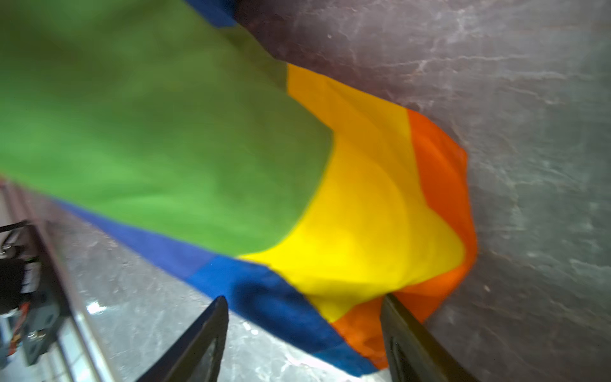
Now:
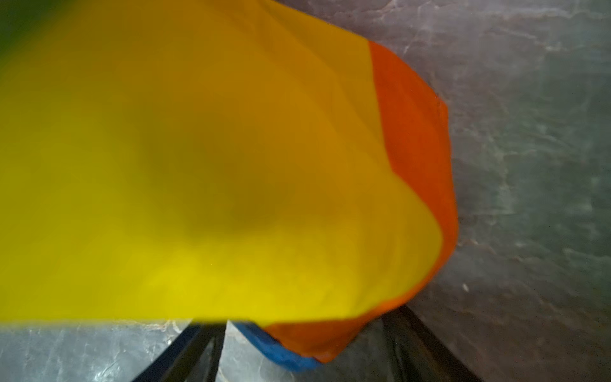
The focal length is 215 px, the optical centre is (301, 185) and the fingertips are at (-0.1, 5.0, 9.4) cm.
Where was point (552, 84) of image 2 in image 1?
[552, 130]
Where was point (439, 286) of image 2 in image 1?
[465, 286]
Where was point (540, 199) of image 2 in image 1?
[547, 219]
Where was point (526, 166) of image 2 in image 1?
[534, 192]
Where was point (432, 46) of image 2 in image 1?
[453, 101]
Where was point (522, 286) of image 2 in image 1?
[535, 288]
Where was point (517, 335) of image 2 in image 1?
[532, 328]
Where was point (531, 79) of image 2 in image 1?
[535, 126]
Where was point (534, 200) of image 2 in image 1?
[542, 220]
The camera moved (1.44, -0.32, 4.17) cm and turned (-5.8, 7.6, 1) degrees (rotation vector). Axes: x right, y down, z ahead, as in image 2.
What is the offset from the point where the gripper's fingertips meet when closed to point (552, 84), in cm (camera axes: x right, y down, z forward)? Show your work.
Same point in image 1: (552, 130)
Lens distortion: small
Without the rotation = (552, 130) rotated by (5.8, -7.6, -1) degrees = (498, 111)
Disparity in x = 498 - 552 = -54 px
Pixels from centre = 498 - 301 = 197 px
Depth = (focal length * move right - pixels from centre * move ahead) / disparity = (215 * 1.44 - 197 * 4.17) / (-54) = (309.6 - 821.49) / (-54) = -511.89 / (-54) = 9.5 cm
Right of the camera ≈ 11.1 cm
Down from the camera ≈ -4.2 cm
Offset = (right, down, depth) - fingertips = (11.1, -4.2, 9.5) - (-0.1, 5.0, 9.4) = (11.2, -9.2, 0.1) cm
Between the fingers? no
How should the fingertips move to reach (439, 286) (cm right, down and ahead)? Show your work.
Same point in image 1: (465, 286)
Lens distortion: small
Without the rotation = (465, 286) rotated by (5.8, -7.6, -1) degrees = (420, 251)
Disparity in y = 251 - 286 = -35 px
Pixels from centre = 251 - 185 = 66 px
Depth = (focal length * move down - pixels from centre * move ahead) / disparity = (215 * (-0.32) - 66 * 4.17) / (-35) = (-68.8 - 275.22) / (-35) = -344.02 / (-35) = 9.8 cm
Right of the camera ≈ 6.4 cm
Down from the camera ≈ 4.3 cm
Offset = (right, down, depth) - fingertips = (6.4, 4.3, 9.8) - (-0.1, 5.0, 9.4) = (6.5, -0.7, 0.4) cm
Between the fingers? no
